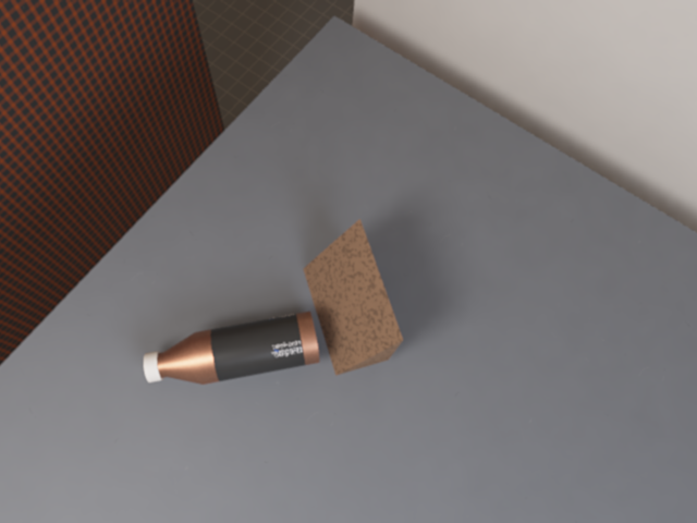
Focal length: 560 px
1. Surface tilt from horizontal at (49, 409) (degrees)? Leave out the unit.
0
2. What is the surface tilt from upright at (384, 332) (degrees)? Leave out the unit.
31
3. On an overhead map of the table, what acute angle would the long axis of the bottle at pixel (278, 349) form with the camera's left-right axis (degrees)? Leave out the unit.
12
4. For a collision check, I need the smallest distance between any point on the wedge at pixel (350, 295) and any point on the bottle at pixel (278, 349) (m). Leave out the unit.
0.011
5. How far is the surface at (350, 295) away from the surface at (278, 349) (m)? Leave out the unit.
0.091
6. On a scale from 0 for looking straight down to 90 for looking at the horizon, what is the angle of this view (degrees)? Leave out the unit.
20
